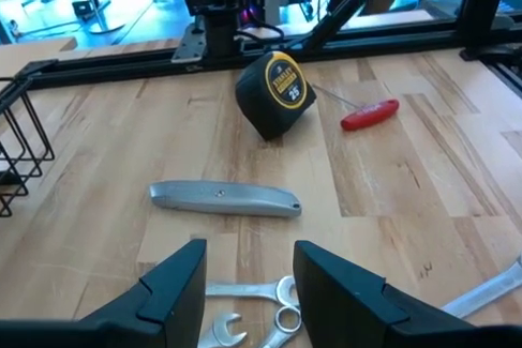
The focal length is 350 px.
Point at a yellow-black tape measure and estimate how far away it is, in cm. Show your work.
Location: (271, 79)
Edges: (249, 64), (296, 120)
Span in the image = sqrt((296 - 249)^2 + (120 - 64)^2) = 73 px
True span: about 7.9 cm
Depth = focal length * true span / span in the image = 350 * 7.9 / 73 = 37.9 cm
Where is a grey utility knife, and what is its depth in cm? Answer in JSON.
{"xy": [226, 200], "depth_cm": 31.6}
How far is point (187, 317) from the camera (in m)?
0.077
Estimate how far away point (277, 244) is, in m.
0.293
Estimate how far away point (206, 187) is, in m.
0.329
